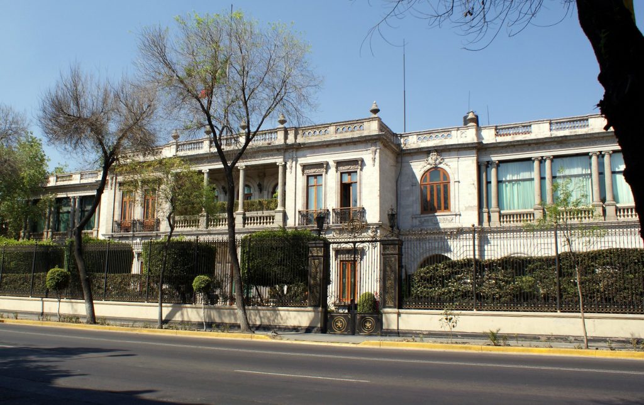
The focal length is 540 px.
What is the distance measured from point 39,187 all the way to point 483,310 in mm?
39174

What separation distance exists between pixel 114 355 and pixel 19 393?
406cm

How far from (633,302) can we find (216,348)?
11813 mm

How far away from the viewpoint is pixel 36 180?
1647 inches

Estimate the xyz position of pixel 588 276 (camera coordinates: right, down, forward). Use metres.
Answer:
(8.03, 2.23, 16.25)

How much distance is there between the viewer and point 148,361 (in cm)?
1027

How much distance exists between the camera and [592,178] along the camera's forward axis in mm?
28203

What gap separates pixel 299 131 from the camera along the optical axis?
32469mm

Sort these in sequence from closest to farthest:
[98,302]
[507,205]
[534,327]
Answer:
[534,327]
[98,302]
[507,205]

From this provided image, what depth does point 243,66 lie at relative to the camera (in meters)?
18.9

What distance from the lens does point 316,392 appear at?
730 cm

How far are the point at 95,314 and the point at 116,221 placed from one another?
15.8 m

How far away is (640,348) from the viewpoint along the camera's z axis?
1394 cm

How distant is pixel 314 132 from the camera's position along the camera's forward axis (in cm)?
3188

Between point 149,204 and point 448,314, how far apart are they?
25.8m

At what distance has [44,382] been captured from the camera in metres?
7.99

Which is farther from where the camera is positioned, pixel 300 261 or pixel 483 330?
pixel 300 261

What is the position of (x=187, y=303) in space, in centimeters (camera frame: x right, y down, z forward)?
(-530, 399, 2130)

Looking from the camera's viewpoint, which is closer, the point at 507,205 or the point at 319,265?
the point at 319,265

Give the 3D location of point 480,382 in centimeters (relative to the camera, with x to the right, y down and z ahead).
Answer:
(246, 280, 837)

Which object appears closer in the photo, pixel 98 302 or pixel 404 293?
pixel 404 293

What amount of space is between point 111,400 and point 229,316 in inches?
529

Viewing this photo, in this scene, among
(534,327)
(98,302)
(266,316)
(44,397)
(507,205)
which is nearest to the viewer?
(44,397)
